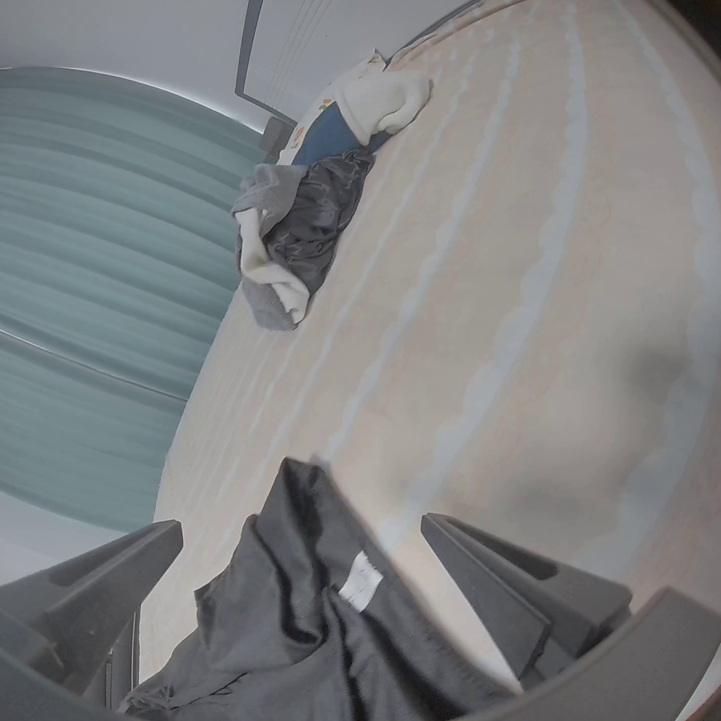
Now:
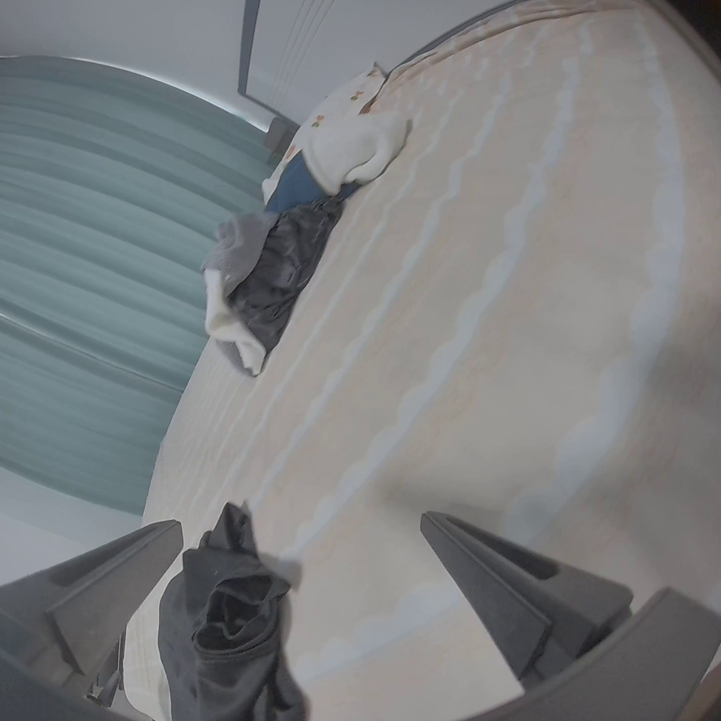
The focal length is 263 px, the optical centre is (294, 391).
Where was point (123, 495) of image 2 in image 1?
[125, 515]
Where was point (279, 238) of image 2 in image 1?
[312, 184]
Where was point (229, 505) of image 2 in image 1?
[287, 462]
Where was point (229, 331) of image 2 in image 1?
[266, 272]
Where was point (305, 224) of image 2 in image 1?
[338, 172]
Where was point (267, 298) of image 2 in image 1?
[309, 234]
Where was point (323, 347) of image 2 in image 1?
[401, 248]
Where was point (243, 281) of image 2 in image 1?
[281, 220]
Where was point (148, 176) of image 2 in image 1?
[146, 181]
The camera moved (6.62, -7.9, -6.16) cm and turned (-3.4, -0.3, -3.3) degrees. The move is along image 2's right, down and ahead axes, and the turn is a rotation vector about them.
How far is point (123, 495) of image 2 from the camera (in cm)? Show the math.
Match in image 1: (125, 515)
Lens distortion: too large to triangulate
Depth by eye ≈ 213.5 cm
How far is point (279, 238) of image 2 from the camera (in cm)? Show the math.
Match in image 1: (312, 184)
Lens distortion: too large to triangulate
Depth by eye ≈ 35.3 cm
